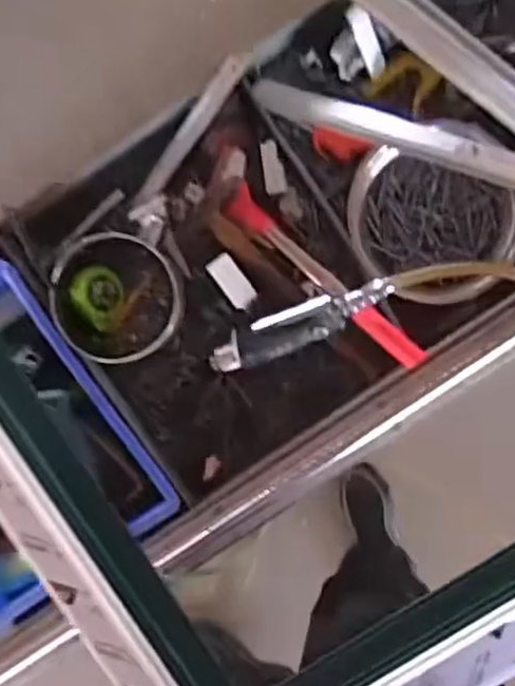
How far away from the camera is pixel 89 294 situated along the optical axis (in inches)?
34.11

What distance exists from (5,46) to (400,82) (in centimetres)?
84.5

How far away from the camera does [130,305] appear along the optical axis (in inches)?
35.29

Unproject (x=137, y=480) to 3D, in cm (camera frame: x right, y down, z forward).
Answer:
(-14.0, 16.5, 84.1)

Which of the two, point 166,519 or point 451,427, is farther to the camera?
point 451,427

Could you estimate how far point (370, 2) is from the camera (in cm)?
83.0

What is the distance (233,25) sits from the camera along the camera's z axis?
5.226ft

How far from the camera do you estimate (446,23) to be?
81.2 cm

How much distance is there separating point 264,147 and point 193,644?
575 millimetres

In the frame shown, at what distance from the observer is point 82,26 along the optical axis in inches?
58.29

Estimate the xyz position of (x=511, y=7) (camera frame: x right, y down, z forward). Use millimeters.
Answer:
(319, -413, 909)

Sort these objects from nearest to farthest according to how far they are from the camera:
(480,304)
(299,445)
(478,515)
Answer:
(299,445) → (480,304) → (478,515)

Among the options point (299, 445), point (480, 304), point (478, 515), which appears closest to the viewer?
point (299, 445)

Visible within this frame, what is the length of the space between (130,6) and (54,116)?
0.26 metres

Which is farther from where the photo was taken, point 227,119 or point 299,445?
point 227,119

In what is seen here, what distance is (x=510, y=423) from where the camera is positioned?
131.8 cm

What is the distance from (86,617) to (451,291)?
0.53 m

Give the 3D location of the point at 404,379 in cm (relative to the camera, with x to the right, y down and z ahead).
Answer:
(15.7, 4.0, 73.9)

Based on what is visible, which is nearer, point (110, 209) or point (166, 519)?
point (166, 519)

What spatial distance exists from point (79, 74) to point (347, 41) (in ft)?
2.73

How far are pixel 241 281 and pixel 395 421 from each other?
0.850ft

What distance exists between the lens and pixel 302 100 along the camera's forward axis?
0.87 metres

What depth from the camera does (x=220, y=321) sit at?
2.977 ft
